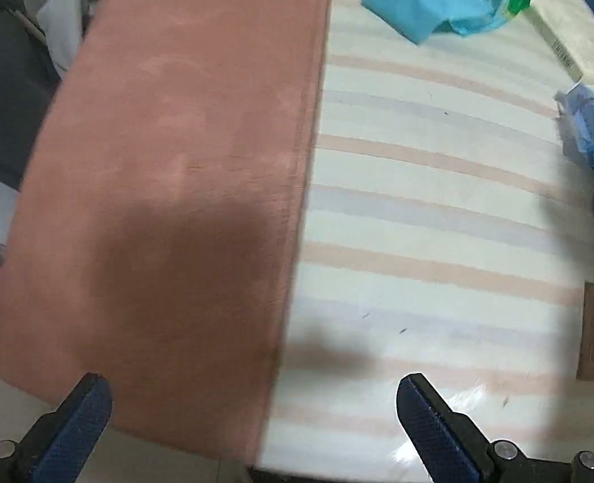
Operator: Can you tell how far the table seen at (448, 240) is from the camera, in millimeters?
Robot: 227 mm
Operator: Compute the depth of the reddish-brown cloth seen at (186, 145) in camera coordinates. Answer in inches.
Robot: 10.0 in
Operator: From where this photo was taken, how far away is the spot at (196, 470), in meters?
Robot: 0.808 m
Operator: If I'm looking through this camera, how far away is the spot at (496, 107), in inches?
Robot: 10.2 in
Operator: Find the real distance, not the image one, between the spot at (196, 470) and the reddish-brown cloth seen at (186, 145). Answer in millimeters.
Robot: 938 mm
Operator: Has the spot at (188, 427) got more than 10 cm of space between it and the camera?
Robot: yes
